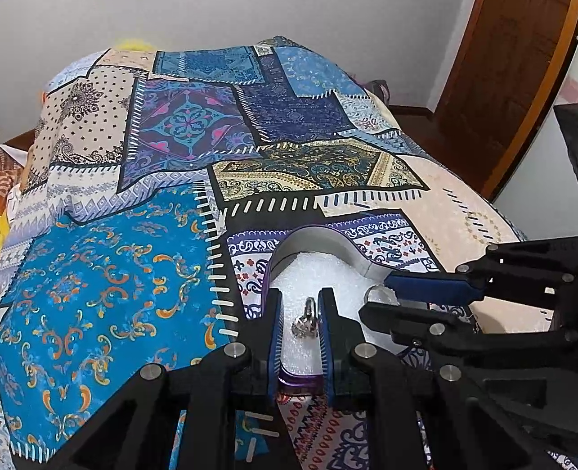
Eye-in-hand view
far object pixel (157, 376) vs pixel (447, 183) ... pixel (447, 183)
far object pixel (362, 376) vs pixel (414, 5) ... pixel (414, 5)
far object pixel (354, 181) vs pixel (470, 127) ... pixel (470, 127)
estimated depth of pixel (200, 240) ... 0.213 m
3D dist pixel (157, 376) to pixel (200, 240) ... 0.155 m
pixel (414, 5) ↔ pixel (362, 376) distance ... 1.950 m
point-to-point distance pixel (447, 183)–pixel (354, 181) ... 0.151 m
